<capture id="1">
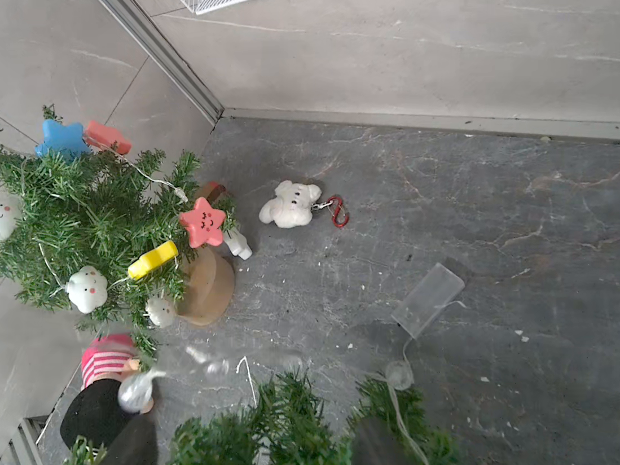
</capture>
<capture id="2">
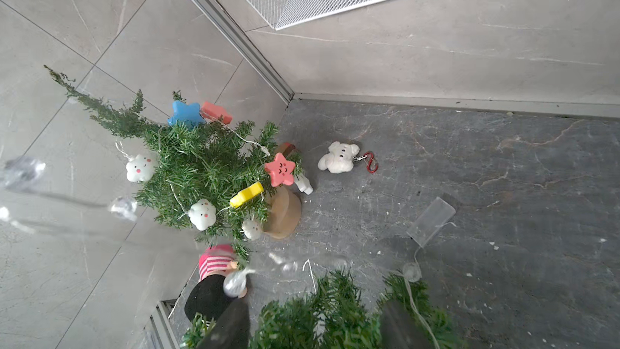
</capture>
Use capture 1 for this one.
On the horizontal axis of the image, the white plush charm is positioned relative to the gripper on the left.
